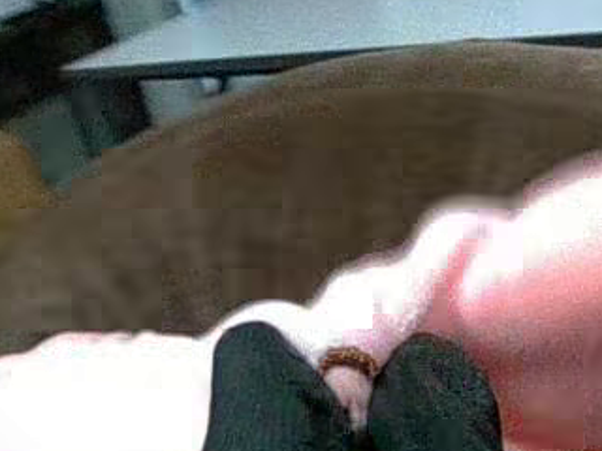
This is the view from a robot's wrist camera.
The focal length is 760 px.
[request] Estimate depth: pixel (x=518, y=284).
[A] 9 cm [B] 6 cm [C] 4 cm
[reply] A
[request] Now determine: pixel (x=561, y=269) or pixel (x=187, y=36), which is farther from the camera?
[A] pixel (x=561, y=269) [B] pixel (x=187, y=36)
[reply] B
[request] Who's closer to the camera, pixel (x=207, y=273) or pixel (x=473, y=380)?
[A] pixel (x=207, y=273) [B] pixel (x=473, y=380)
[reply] B
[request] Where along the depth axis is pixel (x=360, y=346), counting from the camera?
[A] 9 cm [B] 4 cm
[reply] A
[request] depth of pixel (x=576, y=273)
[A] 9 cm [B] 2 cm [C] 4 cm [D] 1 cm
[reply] A
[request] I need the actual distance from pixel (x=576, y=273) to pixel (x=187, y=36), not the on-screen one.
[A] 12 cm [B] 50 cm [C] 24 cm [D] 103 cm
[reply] D
